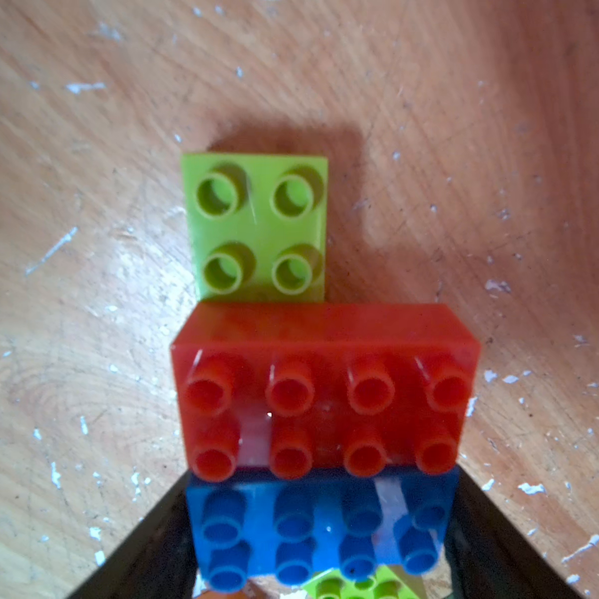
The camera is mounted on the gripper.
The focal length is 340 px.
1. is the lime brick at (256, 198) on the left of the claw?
yes
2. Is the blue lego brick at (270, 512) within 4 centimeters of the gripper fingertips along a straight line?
yes
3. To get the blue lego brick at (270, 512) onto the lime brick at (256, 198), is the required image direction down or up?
up
